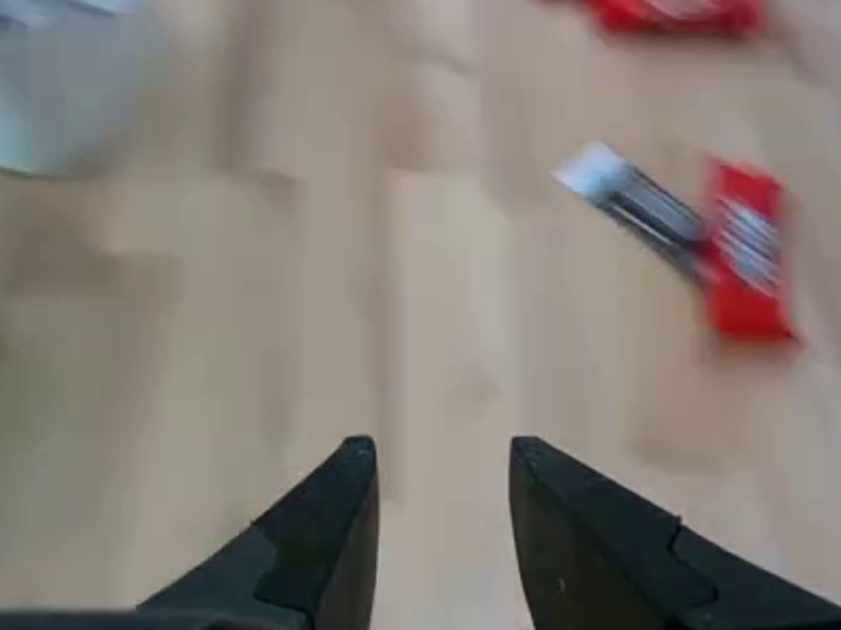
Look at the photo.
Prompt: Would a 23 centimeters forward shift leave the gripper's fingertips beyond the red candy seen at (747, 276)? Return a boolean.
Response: true

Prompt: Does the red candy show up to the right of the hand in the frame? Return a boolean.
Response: true

